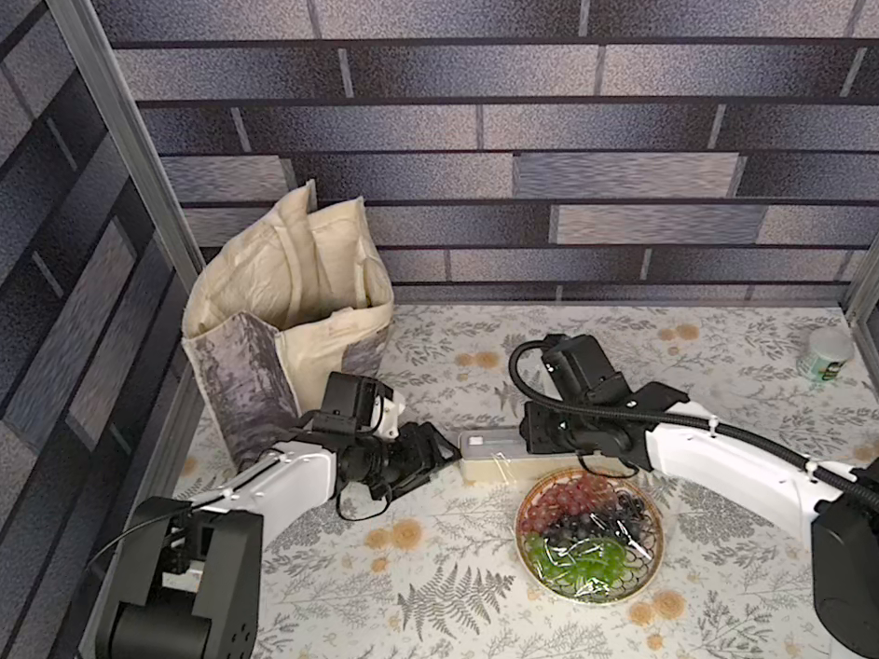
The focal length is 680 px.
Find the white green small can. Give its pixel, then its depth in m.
(830, 347), 1.086 m
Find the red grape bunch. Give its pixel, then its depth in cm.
(560, 499), 93.1 cm
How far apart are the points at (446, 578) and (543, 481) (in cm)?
18.9
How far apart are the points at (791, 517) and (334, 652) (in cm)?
59.5
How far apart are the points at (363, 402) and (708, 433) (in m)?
0.393
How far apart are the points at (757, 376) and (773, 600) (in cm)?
38.9
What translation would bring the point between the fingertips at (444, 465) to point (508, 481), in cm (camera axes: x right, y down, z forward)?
9.0, 2.4, 1.4
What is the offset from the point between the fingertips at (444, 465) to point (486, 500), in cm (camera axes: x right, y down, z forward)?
5.7, 5.8, 5.1
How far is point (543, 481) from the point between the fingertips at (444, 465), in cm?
14.6
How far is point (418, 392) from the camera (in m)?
1.121
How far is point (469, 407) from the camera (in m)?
1.094
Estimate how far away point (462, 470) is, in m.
0.995
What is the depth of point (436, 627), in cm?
87.2
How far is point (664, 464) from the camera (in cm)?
64.1
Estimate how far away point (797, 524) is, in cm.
52.8
